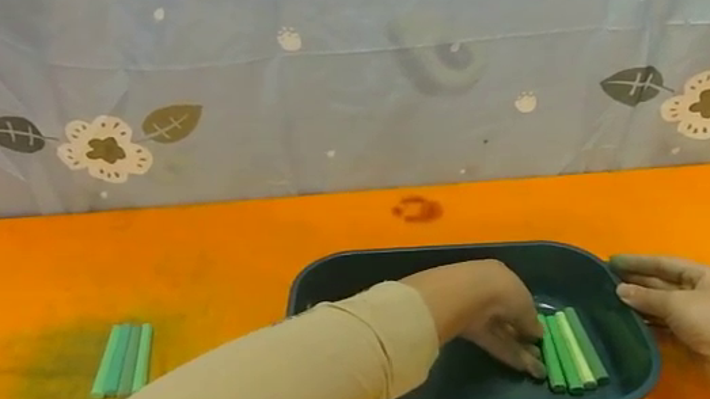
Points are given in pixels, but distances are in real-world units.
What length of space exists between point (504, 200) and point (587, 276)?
6.59 inches

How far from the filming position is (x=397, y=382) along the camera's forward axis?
34.6cm

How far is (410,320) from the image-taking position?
0.351 m

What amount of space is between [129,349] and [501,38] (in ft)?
1.458

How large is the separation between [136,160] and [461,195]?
34.4 centimetres

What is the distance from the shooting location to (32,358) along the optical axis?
52.5cm

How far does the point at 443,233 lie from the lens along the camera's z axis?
62.3cm

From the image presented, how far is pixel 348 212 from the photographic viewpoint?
66.4 centimetres

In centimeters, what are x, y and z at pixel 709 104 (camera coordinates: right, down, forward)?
(36.1, -10.8, 64.5)

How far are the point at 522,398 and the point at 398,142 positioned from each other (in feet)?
1.001

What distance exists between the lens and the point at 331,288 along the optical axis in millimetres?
513

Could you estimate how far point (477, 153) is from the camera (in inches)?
26.59

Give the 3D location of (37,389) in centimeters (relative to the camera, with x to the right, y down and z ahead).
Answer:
(-24.6, 16.3, 49.8)

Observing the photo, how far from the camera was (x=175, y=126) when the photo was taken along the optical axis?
63.0cm

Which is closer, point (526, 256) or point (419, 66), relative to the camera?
point (526, 256)

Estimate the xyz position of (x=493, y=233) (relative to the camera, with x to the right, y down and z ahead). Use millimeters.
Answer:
(133, 35, 613)

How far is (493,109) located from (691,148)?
228mm

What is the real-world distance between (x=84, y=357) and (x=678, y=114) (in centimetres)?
61.7

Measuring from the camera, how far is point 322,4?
553mm

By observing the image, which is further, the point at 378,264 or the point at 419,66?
the point at 419,66
